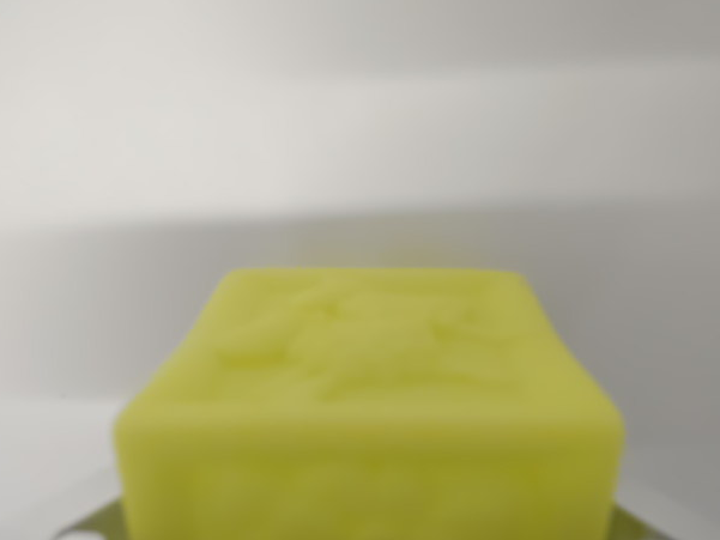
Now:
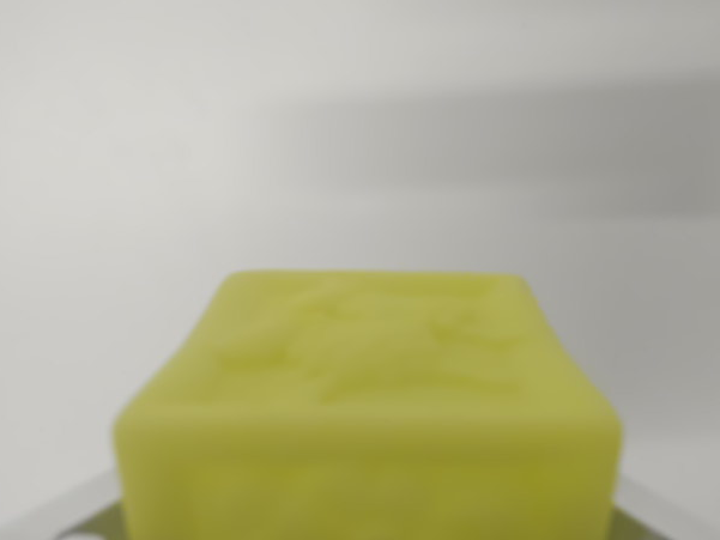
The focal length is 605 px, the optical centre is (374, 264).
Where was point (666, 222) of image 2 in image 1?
out of view
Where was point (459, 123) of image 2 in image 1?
[573, 179]
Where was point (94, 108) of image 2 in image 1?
out of view
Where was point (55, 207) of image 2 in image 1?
out of view
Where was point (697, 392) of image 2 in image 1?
out of view
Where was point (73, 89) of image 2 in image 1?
out of view
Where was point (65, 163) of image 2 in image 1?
out of view
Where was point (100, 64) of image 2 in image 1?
out of view
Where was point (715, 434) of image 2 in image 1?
out of view
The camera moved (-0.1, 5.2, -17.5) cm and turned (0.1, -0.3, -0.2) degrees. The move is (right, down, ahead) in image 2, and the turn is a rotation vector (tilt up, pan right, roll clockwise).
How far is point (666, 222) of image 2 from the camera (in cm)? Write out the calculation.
Same point in image 1: out of view, so can't triangulate
Estimated depth ≈ 30.6 cm
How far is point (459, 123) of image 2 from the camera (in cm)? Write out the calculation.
Same point in image 1: (573, 179)
Lens distortion: small
Without the rotation = (573, 179) rotated by (-0.1, 0.3, 0.2) degrees = (577, 181)
Disparity in x = 577 - 459 = 118 px
Pixels from centre = 577 - 374 = 203 px
Depth = (focal length × move right - pixels from centre × move ahead) / disparity = (605 × (-0.1) - 203 × (-17.5)) / 118 = (-60.5 - (-3552.5)) / 118 = 3492 / 118 = 29.6 cm
